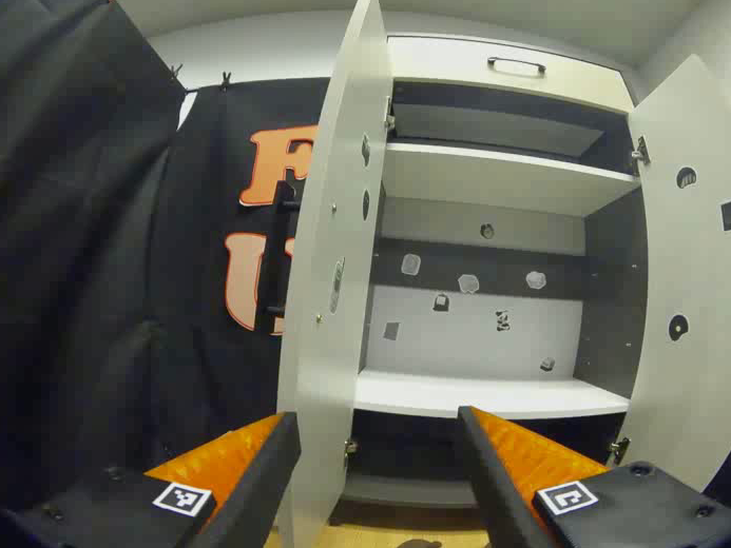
how far the spot at pixel column 194, row 113 from the spot at pixel column 433, row 61
I need it in millimeters. No need to be exact. Just the number.
947

how far the spot at pixel column 349, row 189 from the spot at pixel column 610, row 65
I need it in millimeters. No need to be exact. Just the number.
682

how far the spot at pixel column 423, row 472 from the spot at pixel column 388, row 206
I need it in millimeters. No need to be exact. Just the number.
675

The spot at pixel column 140, row 375 — depth (millimeters)? No need to be exact. Just the number.
824

Let me know the depth of the spot at pixel column 433, row 61. I need it in millimeters. No need to be exact. Just the number.
533

Distance of the spot at pixel column 610, row 65 from the lens (millimeters)? No need to be exact. Just the number.
441

What's the z-distance of the spot at pixel column 423, row 472 from the camera (millimeters)? No need to be exact. Just the number.
523

From the camera, how far is the spot at pixel column 349, row 189 (millimeters)? No need to be exact. Just the number.
335

